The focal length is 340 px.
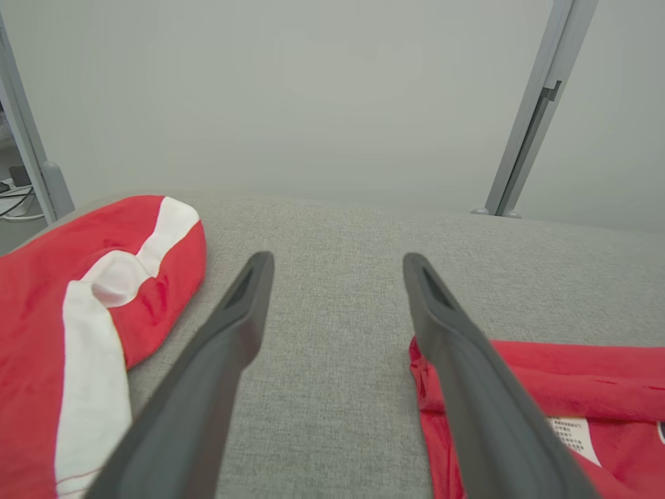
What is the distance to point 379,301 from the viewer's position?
0.262 meters

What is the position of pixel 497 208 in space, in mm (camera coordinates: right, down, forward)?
(350, -87, 702)

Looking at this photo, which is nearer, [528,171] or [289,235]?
[289,235]

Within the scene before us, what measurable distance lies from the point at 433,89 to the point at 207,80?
1.366 ft

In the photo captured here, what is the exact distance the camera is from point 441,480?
0.160 metres

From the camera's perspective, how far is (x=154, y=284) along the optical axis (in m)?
0.240

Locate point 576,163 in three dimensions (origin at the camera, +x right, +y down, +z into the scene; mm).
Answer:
(479, -168, 629)

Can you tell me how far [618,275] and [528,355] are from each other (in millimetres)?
186

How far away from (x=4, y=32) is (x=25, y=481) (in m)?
0.848

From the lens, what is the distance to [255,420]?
0.609 feet

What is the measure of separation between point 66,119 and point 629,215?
3.930ft

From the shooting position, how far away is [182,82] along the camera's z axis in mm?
632

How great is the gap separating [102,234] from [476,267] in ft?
1.064

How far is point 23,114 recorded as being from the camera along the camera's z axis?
0.707 m

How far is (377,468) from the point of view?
0.168m

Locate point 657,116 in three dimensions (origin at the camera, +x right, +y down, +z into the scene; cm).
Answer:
(59.3, -24.2, 56.1)

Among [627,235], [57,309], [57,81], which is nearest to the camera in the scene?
[57,309]

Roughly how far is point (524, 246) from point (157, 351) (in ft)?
1.133

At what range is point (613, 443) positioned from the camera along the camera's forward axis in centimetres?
17.3

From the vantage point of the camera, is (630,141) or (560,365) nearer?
(560,365)

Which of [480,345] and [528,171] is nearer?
[480,345]

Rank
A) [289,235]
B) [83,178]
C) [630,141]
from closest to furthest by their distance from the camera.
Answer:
[289,235] < [630,141] < [83,178]

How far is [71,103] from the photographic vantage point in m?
0.680
